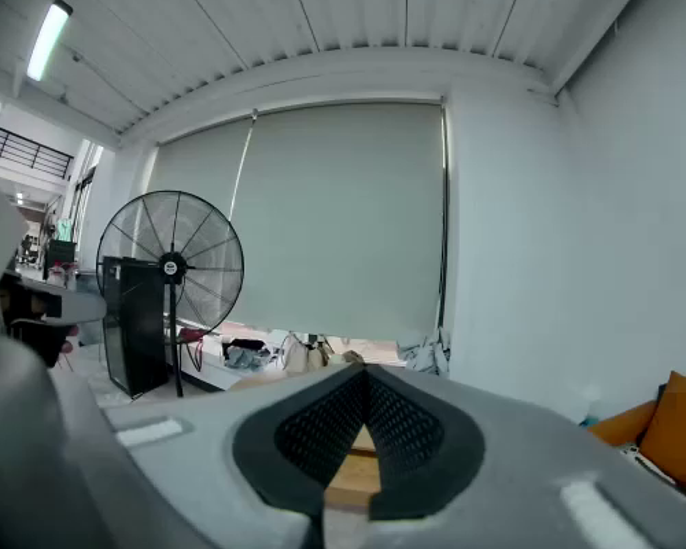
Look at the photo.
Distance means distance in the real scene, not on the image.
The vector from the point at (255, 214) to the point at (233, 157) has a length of 0.68 m.
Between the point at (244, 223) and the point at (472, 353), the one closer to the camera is the point at (472, 353).
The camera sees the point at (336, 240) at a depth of 1.49 m.
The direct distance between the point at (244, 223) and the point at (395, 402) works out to 1.83 m.
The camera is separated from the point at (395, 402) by 0.08 m.
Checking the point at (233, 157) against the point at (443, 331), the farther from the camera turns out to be the point at (233, 157).
